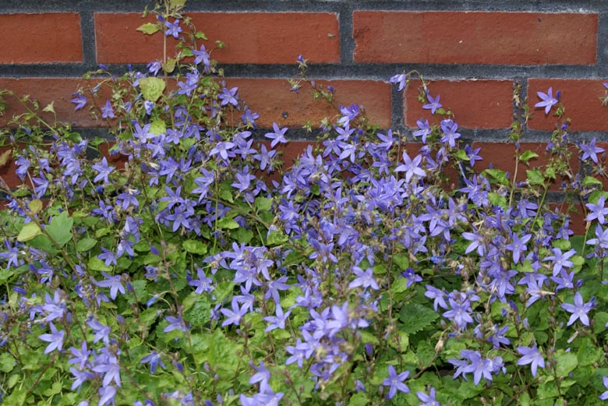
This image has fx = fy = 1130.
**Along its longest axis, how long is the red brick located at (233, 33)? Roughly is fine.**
That's around 0.22 metres.

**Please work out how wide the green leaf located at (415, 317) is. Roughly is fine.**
Somewhere near 0.03 metres.

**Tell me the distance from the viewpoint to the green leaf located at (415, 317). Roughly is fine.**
It's roughly 0.94 metres from the lens.

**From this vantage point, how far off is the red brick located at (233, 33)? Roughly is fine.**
1.05 metres.

